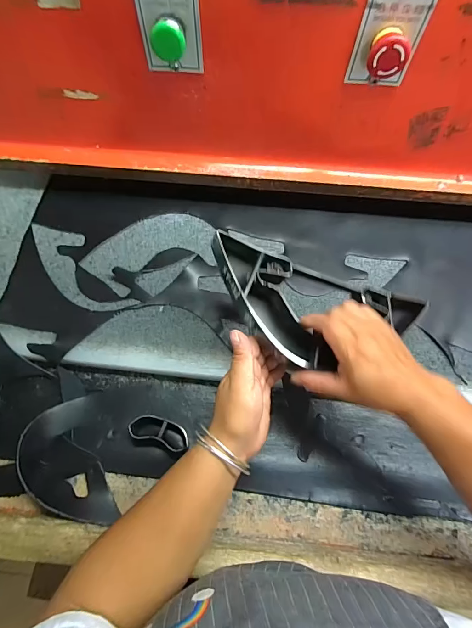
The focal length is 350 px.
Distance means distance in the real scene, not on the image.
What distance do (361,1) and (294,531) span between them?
1.839 feet

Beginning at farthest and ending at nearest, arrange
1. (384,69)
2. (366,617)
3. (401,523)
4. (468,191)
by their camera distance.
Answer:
(468,191) > (401,523) > (384,69) > (366,617)

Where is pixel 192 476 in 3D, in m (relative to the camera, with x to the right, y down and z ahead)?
(-0.041, 0.153, 0.320)

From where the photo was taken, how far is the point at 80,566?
302 millimetres

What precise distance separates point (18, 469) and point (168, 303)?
28.2 centimetres

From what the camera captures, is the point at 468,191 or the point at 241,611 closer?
the point at 241,611

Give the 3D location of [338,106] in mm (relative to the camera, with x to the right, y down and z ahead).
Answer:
(120, -243, 432)

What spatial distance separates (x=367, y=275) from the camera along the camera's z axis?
53.5 cm

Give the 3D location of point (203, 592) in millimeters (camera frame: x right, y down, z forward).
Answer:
(-24, 209, 250)

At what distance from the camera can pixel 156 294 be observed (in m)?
0.52

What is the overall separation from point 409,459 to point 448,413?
189mm

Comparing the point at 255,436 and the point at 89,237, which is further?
the point at 89,237

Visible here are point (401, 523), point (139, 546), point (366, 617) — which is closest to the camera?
point (366, 617)

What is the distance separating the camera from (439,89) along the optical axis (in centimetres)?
40.2

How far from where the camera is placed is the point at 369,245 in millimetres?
555

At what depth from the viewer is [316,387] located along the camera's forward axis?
369 mm

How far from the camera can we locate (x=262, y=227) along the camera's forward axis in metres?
0.57

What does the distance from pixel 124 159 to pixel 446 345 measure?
529 millimetres

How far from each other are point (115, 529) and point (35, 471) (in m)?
0.18

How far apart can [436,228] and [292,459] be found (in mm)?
416

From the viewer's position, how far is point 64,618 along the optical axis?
264 millimetres

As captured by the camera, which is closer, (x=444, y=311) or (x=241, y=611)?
(x=241, y=611)

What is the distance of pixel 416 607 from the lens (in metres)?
0.24
